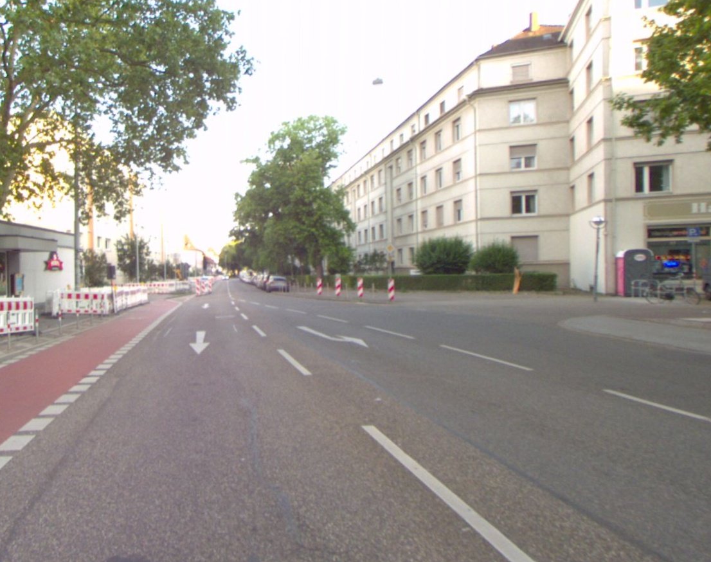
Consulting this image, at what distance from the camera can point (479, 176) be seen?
43.6 metres

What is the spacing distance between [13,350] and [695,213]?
31.7 meters

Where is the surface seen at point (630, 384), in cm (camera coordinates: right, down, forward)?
(368, 149, 980)

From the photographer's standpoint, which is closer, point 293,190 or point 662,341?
point 662,341

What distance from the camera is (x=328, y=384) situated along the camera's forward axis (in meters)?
8.95

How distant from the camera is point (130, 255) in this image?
5890cm

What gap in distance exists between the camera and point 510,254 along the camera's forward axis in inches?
1478

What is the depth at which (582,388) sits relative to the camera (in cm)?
949

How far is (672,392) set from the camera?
31.3 ft

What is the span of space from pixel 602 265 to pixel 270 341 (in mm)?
25108

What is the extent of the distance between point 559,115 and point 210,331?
3292cm

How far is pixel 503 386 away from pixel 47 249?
22.7 metres

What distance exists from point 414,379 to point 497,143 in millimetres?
36240

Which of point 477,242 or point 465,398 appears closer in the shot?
point 465,398

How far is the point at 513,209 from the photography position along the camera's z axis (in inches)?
1706

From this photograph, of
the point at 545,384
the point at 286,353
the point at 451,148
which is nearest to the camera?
the point at 545,384

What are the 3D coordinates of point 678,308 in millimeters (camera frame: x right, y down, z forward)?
(11258, 1005, 25860)

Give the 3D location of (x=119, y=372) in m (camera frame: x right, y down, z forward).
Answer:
(-4.19, 1.65, 9.74)

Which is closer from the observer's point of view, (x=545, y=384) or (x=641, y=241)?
(x=545, y=384)

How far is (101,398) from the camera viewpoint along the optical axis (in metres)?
7.57

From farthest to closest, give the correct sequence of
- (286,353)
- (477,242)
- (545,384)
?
1. (477,242)
2. (286,353)
3. (545,384)

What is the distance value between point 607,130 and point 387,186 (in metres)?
33.8

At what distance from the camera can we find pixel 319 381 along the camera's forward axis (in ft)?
30.0
